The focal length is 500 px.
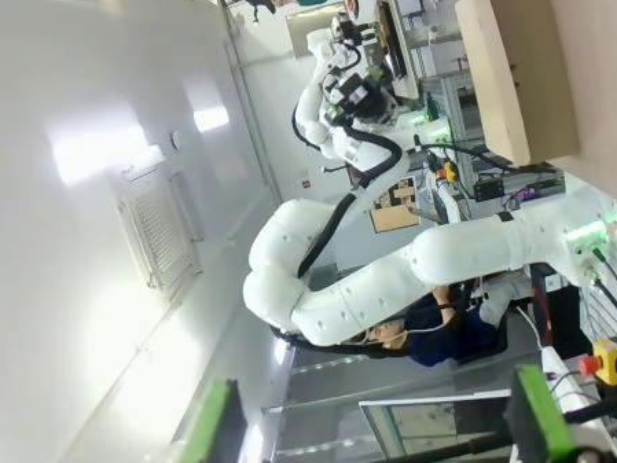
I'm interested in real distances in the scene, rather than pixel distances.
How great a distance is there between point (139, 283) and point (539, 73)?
8.676 feet

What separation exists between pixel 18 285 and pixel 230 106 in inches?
150.80

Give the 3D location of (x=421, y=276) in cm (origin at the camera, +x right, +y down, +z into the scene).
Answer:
(20.3, 8.2, 87.2)

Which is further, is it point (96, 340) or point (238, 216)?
point (238, 216)

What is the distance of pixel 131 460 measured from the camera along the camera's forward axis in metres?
2.197

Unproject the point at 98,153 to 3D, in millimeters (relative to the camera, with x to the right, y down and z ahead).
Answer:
(-1225, -459, 2677)

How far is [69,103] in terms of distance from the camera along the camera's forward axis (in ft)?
8.113

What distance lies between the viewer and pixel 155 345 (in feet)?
9.078

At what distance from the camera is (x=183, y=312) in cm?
318.1

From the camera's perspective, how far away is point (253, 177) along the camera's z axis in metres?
5.559

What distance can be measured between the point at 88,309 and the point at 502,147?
7.081 ft

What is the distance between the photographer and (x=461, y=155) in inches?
89.28

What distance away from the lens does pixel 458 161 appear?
2.284 metres

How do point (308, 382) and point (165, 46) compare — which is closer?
point (165, 46)

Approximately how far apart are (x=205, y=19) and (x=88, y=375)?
4.289 meters

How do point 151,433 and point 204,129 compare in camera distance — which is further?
point 204,129

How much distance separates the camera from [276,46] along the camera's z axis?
19.271ft

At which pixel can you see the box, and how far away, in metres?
(521, 70), 0.563 metres
